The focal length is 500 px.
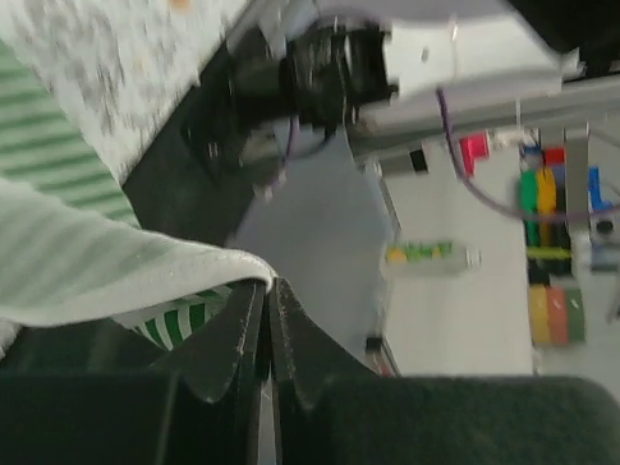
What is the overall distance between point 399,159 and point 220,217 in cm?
74.5

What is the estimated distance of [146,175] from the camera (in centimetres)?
37.0

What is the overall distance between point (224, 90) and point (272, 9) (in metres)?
0.179

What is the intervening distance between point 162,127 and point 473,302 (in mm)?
2228

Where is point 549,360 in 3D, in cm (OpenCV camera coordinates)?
(110.2, 59.3, 240.5)

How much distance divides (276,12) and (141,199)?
0.344m

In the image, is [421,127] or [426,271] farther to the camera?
[426,271]

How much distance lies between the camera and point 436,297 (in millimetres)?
2474

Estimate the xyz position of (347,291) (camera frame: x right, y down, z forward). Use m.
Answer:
(0.053, 0.086, 0.735)

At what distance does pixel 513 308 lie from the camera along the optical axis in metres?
2.331

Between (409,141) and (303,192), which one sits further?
(409,141)

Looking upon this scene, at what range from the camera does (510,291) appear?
7.801 ft

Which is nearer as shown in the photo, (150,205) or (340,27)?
(150,205)

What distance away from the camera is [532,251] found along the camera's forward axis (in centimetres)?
271.9

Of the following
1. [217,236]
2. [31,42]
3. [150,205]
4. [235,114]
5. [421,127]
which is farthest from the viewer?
[421,127]

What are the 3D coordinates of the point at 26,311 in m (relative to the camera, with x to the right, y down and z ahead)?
(-0.094, 0.026, 0.158)

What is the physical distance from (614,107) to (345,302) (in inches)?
16.75

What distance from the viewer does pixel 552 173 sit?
2.799 metres

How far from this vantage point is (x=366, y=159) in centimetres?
81.8

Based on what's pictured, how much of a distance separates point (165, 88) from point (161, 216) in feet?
0.344

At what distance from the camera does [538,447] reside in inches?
1.25

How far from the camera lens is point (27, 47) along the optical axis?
0.281 meters

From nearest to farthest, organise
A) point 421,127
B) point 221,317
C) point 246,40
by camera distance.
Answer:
point 221,317
point 246,40
point 421,127
